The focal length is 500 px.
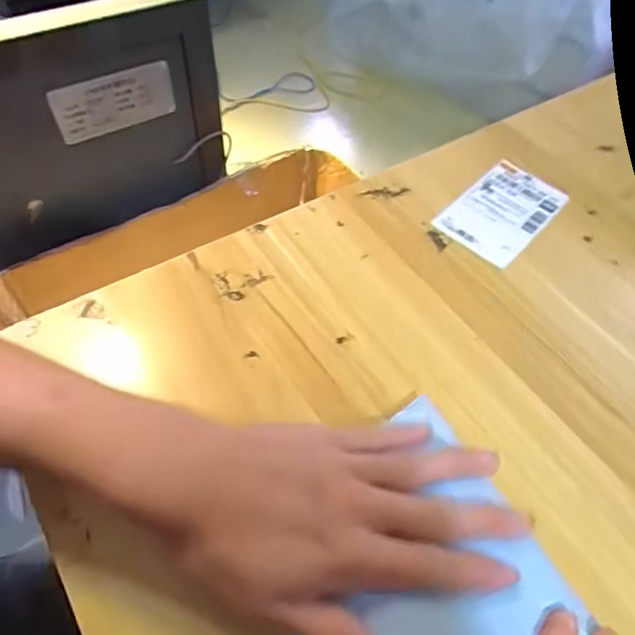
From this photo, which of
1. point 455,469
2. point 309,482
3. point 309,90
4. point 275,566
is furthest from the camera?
point 309,90

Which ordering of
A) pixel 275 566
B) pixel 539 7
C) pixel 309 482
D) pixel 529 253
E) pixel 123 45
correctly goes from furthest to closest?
pixel 539 7
pixel 123 45
pixel 529 253
pixel 309 482
pixel 275 566

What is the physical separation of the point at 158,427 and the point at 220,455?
1.29 inches

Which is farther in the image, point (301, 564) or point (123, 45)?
point (123, 45)

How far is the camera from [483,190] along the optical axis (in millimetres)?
482

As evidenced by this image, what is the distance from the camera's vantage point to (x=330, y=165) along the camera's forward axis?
89.4 centimetres

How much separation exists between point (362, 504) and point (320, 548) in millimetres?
32

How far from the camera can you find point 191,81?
2.208 feet

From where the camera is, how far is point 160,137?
0.716 metres

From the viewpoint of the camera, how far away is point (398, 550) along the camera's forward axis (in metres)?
0.242

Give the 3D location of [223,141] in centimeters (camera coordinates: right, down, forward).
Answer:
(-14.6, -27.2, 77.1)

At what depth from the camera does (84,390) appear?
248 mm

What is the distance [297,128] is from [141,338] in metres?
1.658

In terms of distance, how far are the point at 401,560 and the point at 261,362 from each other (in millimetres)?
167

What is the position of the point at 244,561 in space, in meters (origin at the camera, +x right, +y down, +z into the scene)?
(-0.032, 0.107, 0.220)

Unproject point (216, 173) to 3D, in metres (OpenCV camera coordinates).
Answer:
(-0.169, -0.240, 0.836)

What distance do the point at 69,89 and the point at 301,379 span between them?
47.6 centimetres

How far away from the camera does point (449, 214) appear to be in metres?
0.462

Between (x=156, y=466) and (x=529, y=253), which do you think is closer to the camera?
(x=156, y=466)

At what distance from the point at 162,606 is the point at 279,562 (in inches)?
3.46

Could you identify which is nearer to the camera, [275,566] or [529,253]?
[275,566]

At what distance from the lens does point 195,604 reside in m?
0.262

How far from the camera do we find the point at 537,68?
5.081 ft
